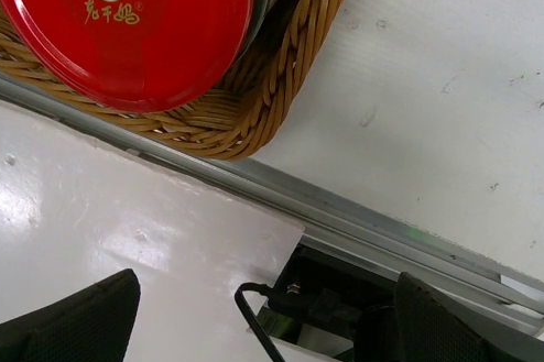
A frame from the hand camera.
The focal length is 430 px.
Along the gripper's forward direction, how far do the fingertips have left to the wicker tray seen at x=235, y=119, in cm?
10.3 centimetres.
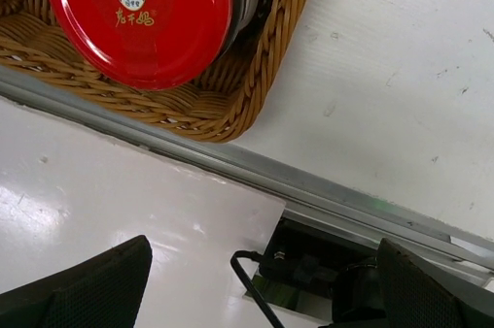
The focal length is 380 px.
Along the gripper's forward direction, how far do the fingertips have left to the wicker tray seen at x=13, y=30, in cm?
15.9 centimetres.
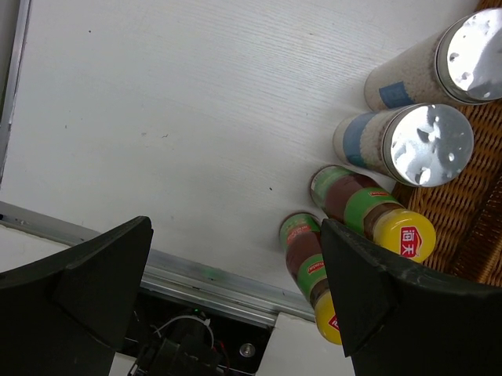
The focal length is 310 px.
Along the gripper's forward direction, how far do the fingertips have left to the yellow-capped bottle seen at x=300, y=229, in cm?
8.1 centimetres.
